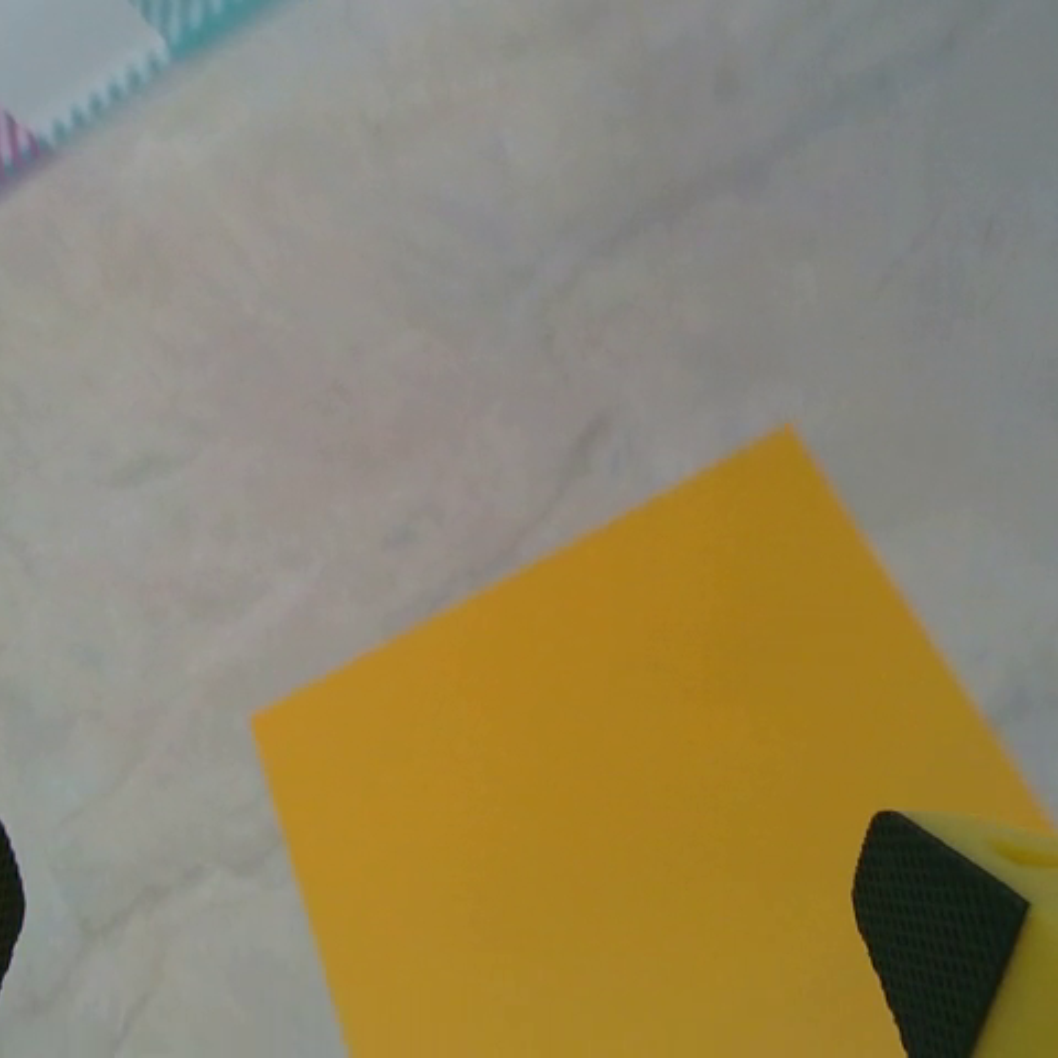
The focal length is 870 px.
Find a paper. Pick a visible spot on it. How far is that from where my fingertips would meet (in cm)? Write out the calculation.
Where the fingertips would meet: pixel (435, 858), depth ≈ 9.3 cm
Paper: pixel (576, 810), depth ≈ 23.6 cm
Ahead = object depth − fingertip depth = 23.6 − 9.3 = 14.3 cm
Right of the fingertips ≈ 4.1 cm
Down from the fingertips ≈ 4.1 cm
Straight-line distance = √(ahead² + right² + down²) = √(14.3² + 4.1² + 4.1²) = 15.4 cm
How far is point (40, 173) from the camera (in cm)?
41.8
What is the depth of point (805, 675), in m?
0.221
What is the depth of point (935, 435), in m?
0.222
